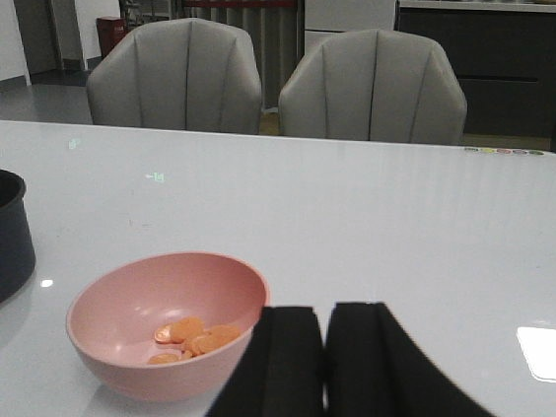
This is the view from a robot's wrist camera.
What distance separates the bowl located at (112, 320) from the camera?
About 36.1 centimetres.

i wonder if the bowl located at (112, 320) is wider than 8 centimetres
Yes.

